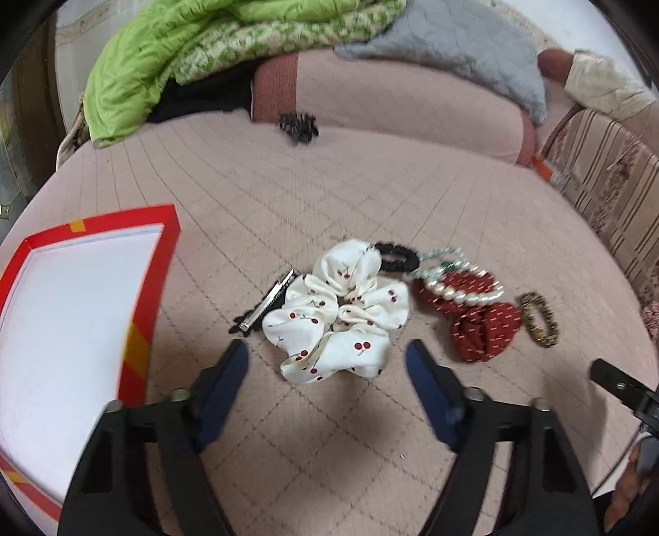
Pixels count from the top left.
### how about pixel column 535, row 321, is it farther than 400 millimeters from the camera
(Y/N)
N

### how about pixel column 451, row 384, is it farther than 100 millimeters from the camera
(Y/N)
N

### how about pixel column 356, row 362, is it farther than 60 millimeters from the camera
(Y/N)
Y

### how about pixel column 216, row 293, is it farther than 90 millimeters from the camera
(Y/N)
Y

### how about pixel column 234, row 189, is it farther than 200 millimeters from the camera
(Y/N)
Y

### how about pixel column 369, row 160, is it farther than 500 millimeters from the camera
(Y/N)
N

